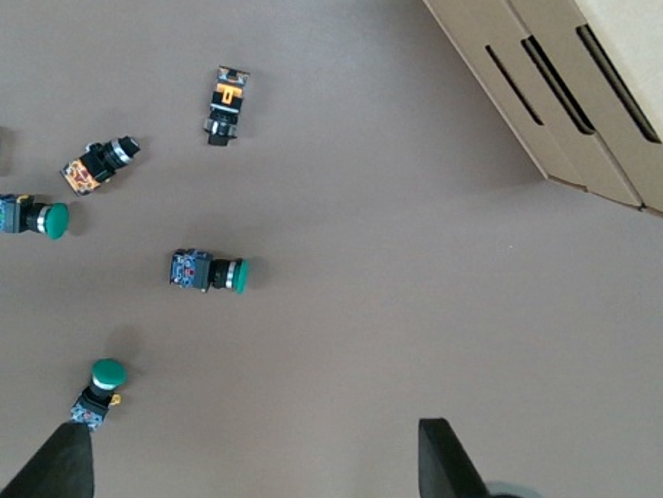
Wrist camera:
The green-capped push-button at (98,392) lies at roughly 0.603m from the camera.
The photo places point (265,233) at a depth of 0.594m.
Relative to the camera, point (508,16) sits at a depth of 0.404m.
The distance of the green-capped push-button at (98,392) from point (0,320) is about 0.136m.
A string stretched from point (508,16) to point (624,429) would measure 0.532m.
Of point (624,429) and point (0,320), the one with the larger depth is point (624,429).
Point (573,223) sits 0.618m from the camera.
